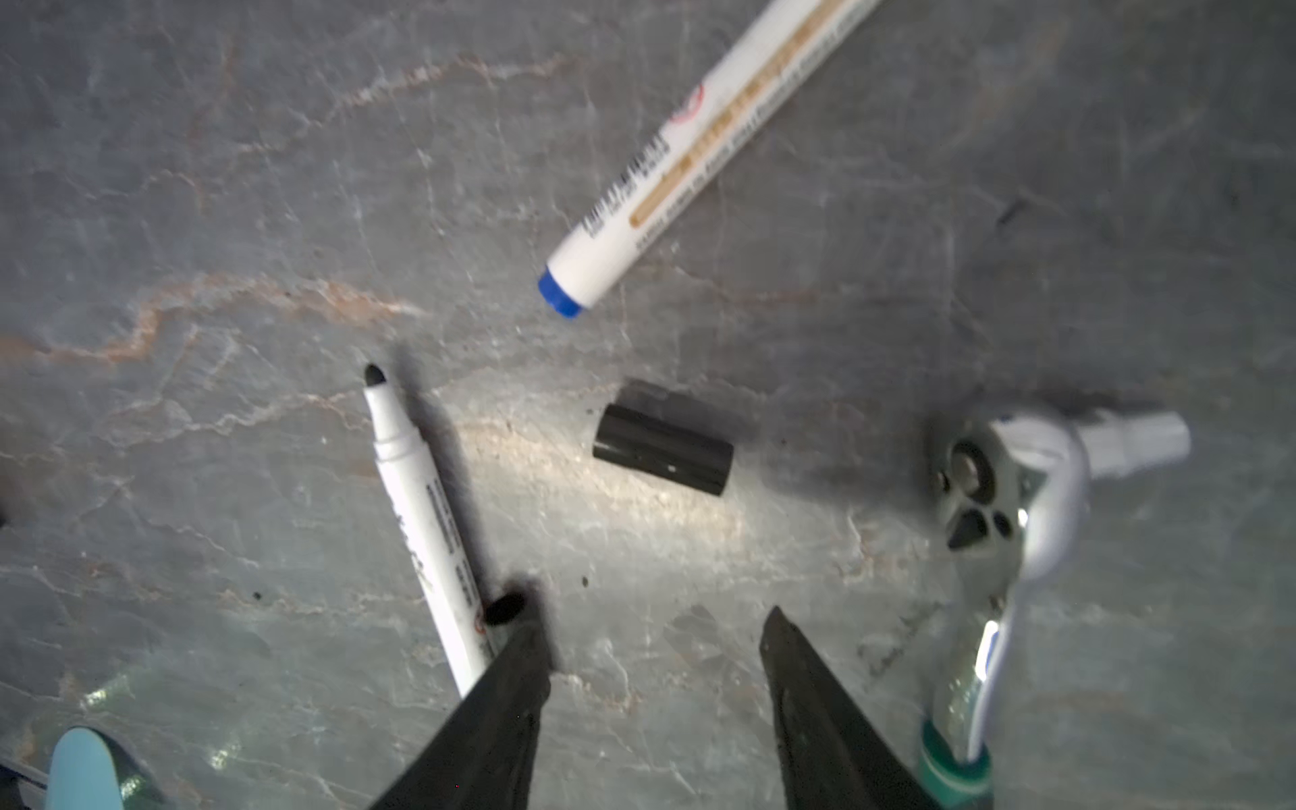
> From this vantage point, how far off is the black cap near (x=636, y=440), in mm? Roughly is fine. Reply in plain English.
From the viewpoint of this photo, the black cap near (x=636, y=440) is 115 mm away.
> At what distance from the camera does the white pen near (x=407, y=468) appear, in mm? Roughly is fine. Reply in plain English.
The z-distance from the camera to the white pen near (x=407, y=468) is 127 mm.
> how long the black cap near (x=636, y=440) in real life
Answer in mm. Roughly is fine. Reply in plain English.
The true length of the black cap near (x=636, y=440), not its pixel size, is 34 mm.
